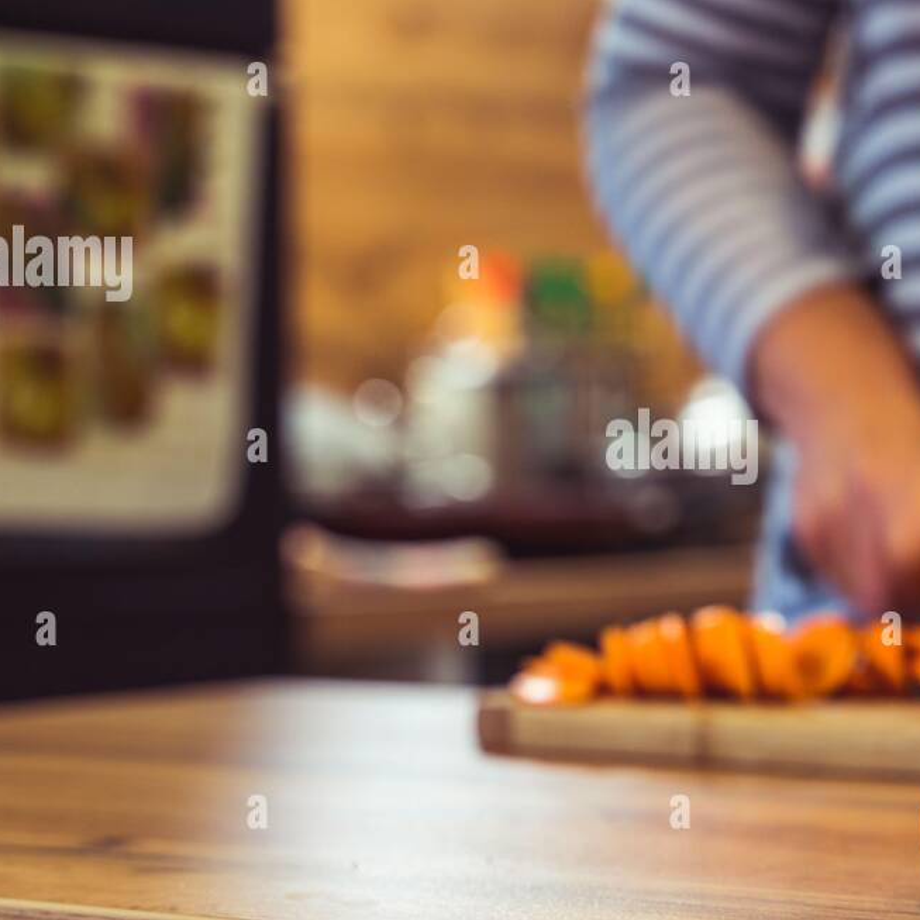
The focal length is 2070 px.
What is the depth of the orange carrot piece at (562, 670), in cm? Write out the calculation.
Opposite edges: (511, 681), (603, 678)
Physical size ≈ 4.4 cm
Size in pixels = √((603 − 511)² + (681 − 678)²) = 92 px
Distance from the camera = focal length × physical size / size in pixels = 2070 × 4.4 / 92 = 99.0 cm
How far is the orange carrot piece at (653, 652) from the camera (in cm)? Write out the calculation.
Opposite edges: (657, 618), (657, 694)
Physical size ≈ 3.6 cm
Size in pixels = 694 − 618 = 76 px
Distance from the camera = focal length × physical size / size in pixels = 2070 × 3.6 / 76 = 98.1 cm
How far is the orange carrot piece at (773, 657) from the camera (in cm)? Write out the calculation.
Opposite edges: (765, 617), (783, 700)
Physical size ≈ 3.9 cm
Size in pixels = √((783 − 765)² + (700 − 617)²) = 85 px
Distance from the camera = focal length × physical size / size in pixels = 2070 × 3.9 / 85 = 95.0 cm
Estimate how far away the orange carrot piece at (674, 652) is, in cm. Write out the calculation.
Opposite edges: (668, 614), (689, 699)
Physical size ≈ 4.1 cm
Size in pixels = √((689 − 668)² + (699 − 614)²) = 88 px
Distance from the camera = focal length × physical size / size in pixels = 2070 × 4.1 / 88 = 96.4 cm
